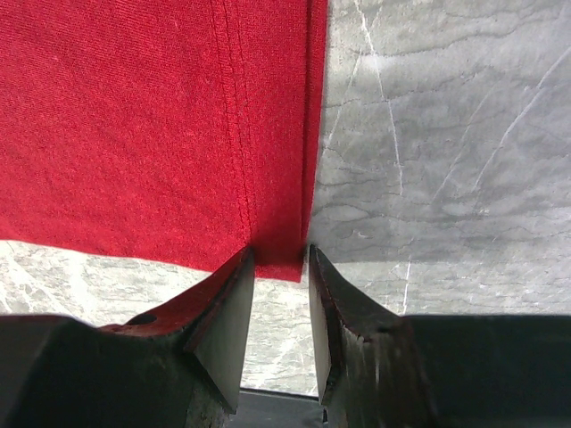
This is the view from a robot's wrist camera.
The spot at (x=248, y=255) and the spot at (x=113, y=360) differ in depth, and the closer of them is the spot at (x=113, y=360).
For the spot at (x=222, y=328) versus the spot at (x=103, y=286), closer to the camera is the spot at (x=222, y=328).
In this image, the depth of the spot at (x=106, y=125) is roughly 119 mm.
